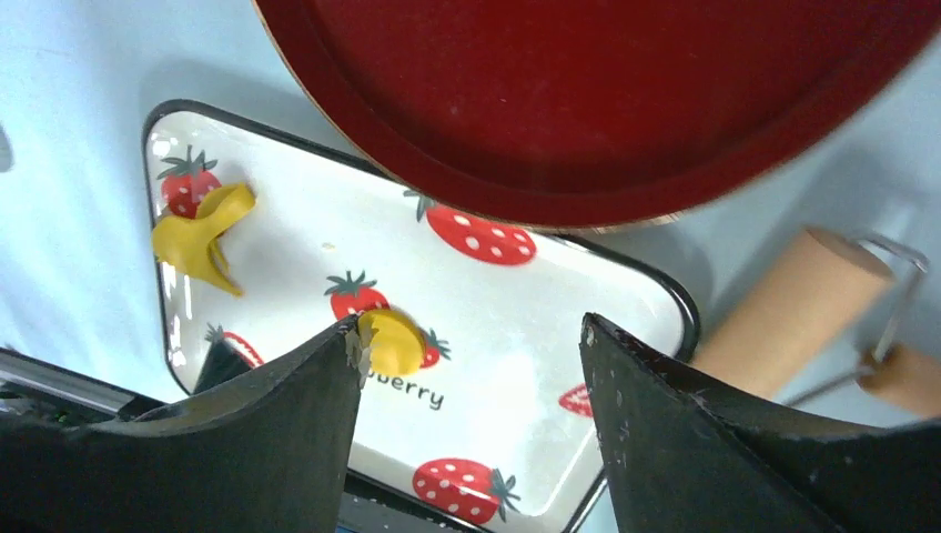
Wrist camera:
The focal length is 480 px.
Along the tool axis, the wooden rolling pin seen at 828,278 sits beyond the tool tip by 0.042 metres.
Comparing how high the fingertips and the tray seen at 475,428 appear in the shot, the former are higher.
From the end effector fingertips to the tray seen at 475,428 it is 0.223 metres.
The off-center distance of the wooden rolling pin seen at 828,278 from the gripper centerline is 0.150 metres to the right.
